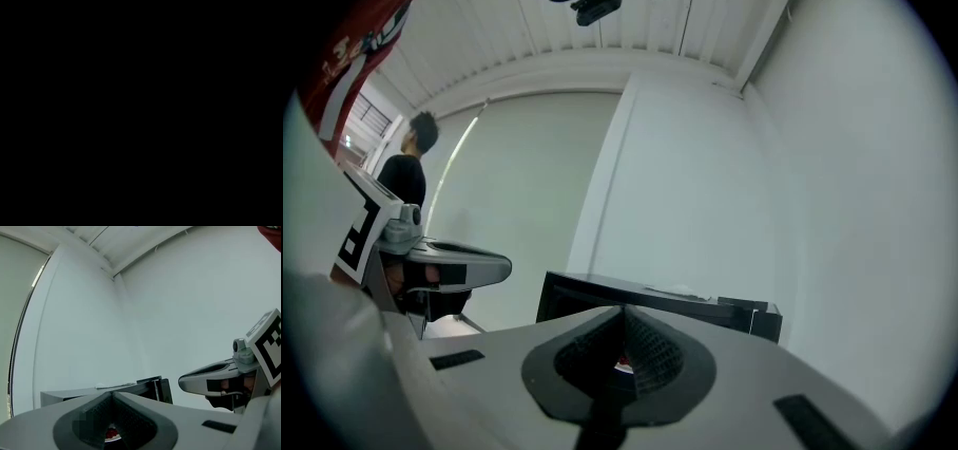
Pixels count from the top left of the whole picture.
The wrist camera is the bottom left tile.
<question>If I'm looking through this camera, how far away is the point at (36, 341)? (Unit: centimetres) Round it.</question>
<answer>Roughly 38 cm.</answer>
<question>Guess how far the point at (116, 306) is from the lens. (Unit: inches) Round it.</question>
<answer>53 in or so.</answer>
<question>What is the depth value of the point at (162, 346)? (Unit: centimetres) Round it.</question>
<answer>Maybe 121 cm.</answer>
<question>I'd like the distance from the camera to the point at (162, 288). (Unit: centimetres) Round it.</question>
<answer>About 141 cm.</answer>
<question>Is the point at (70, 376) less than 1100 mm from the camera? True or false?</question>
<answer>True.</answer>
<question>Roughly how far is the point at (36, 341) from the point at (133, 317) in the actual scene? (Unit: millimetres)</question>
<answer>Just about 1219 mm.</answer>
